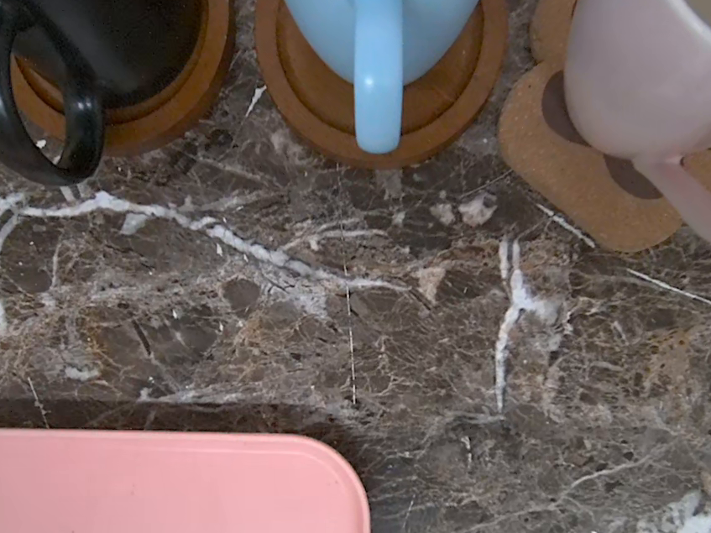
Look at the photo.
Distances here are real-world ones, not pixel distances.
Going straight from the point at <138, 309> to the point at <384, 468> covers 129 millimeters.
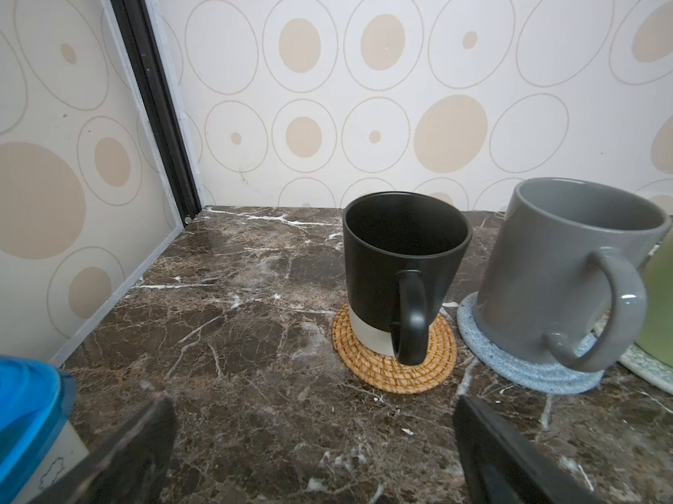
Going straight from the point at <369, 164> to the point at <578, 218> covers 289 millimeters.
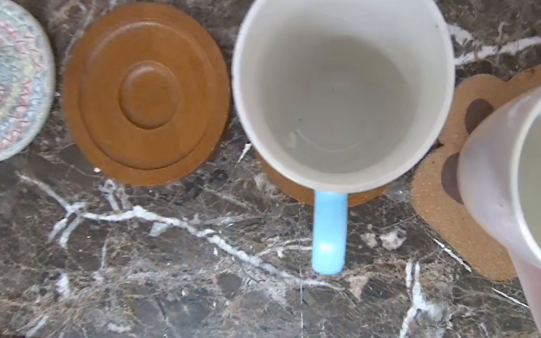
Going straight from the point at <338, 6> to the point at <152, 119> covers 144 millimeters.
